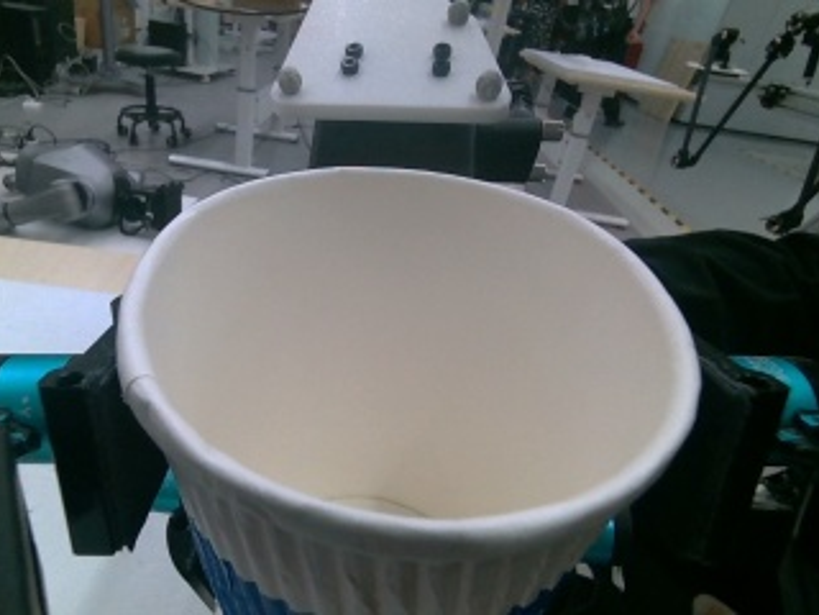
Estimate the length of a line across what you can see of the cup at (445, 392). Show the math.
Real span: about 6.7 cm
Opposite edges: (124, 392), (699, 392)
Span in the image = 699 - 124 = 575 px
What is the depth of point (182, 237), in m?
0.085
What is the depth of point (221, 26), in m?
3.900
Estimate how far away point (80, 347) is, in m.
0.423
